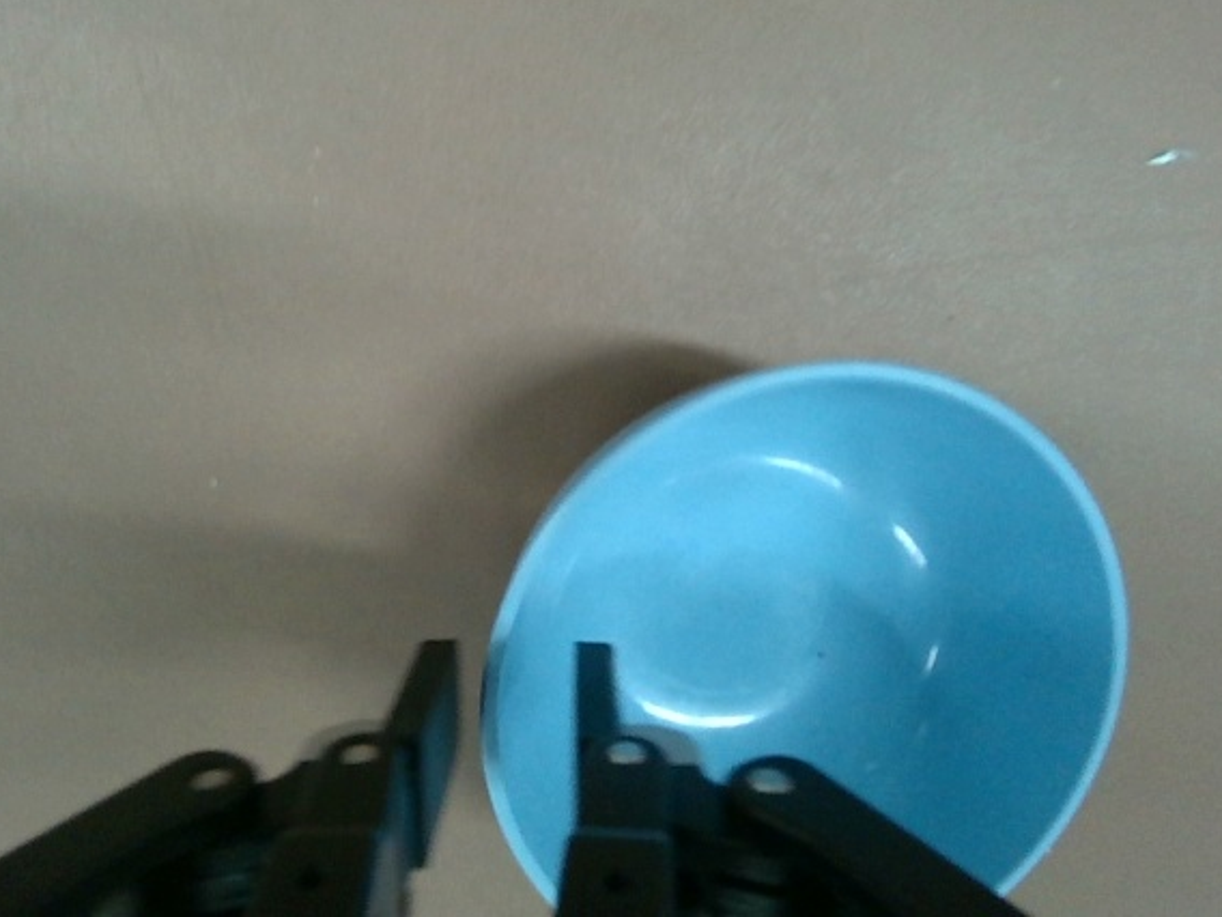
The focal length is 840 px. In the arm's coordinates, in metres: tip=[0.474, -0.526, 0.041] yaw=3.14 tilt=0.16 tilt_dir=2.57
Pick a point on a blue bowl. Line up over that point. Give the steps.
Blue bowl: pixel (844, 567)
Going straight down, the gripper lands at: (513, 725)
Gap right in the picture: about 0.082 m
Gap up in the picture: about 0.016 m
Picture right, in the arm's axes = (cos(yaw), sin(yaw)) = (cos(3.14), sin(3.14)) = (-1.000, 0.002)
Picture up, in the arm's axes = (-sin(yaw), cos(yaw)) = (-0.002, -1.000)
Move = gap right * picture right + gap up * picture up = 0.082 * (-1.000, 0.002) + 0.016 * (-0.002, -1.000) = (-0.082, -0.016) m
Goal = tip + move = (0.474, -0.526) + (-0.082, -0.016) = (0.392, -0.542) m
Distance to move = sqrt((-0.082)^2 + (-0.016)^2) = 0.084 m
Lined up before moving (within 0.02 m)? 0.084 >= 0.02, so no
